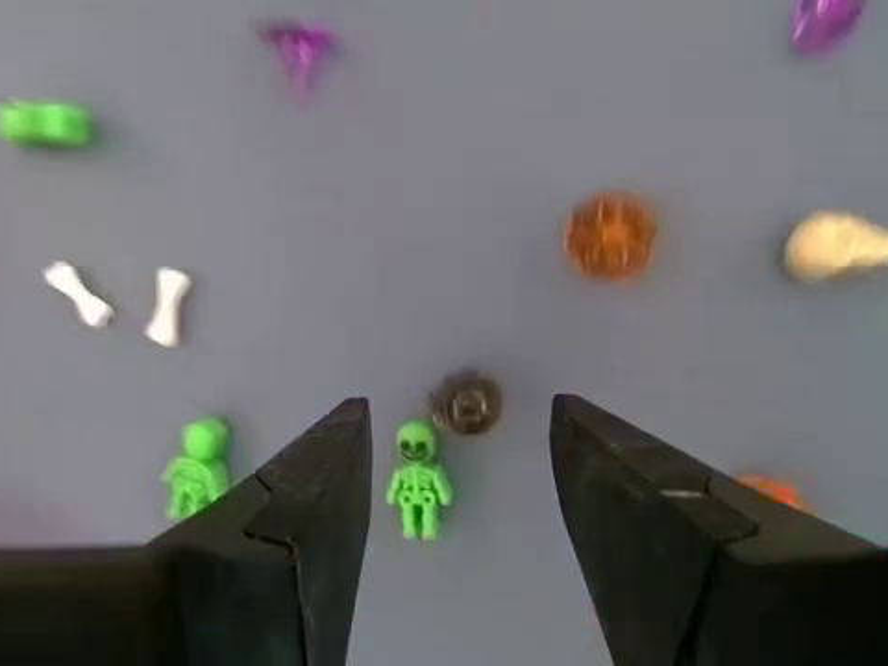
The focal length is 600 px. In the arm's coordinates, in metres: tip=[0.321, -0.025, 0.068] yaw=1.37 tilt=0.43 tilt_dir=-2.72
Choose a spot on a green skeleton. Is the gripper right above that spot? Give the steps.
Green skeleton: pixel (422, 489)
Spot straight below the gripper: (495, 394)
Offset right in the picture ≈ -0.021 m
Offset up in the picture ≈ -0.028 m
Picture right, in the arm's axes = (cos(yaw), sin(yaw)) = (cos(1.37), sin(1.37)) = (0.199, 0.980)
Picture up, in the arm's axes = (-sin(yaw), cos(yaw)) = (-0.980, 0.199)
Move = offset right × picture right + offset up × picture up = -0.021 × (0.199, 0.980) + (-0.028) × (-0.980, 0.199) = (0.023, -0.026) m
Goal = tip + move = (0.321, -0.025) + (0.023, -0.026) = (0.344, -0.051) m
Distance to move = √(0.023² + (-0.026)²) = 0.035 m
Lined up (within 0.02 m)? 0.035 ≥ 0.02, so no
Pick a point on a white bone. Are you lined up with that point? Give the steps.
White bone: pixel (60, 276)
Spot straight below the gripper: (495, 394)
Offset right in the picture ≈ -0.150 m
Offset up in the picture ≈ 0.037 m
Picture right, in the arm's axes = (cos(yaw), sin(yaw)) = (cos(1.37), sin(1.37)) = (0.199, 0.980)
Picture up, in the arm's axes = (-sin(yaw), cos(yaw)) = (-0.980, 0.199)
Move = offset right × picture right + offset up × picture up = -0.150 × (0.199, 0.980) + 0.037 × (-0.980, 0.199) = (-0.066, -0.140) m
Goal = tip + move = (0.321, -0.025) + (-0.066, -0.140) = (0.255, -0.165) m
Distance to move = √((-0.066)² + (-0.140)²) = 0.155 m
Lined up (within 0.02 m)? 0.155 ≥ 0.02, so no
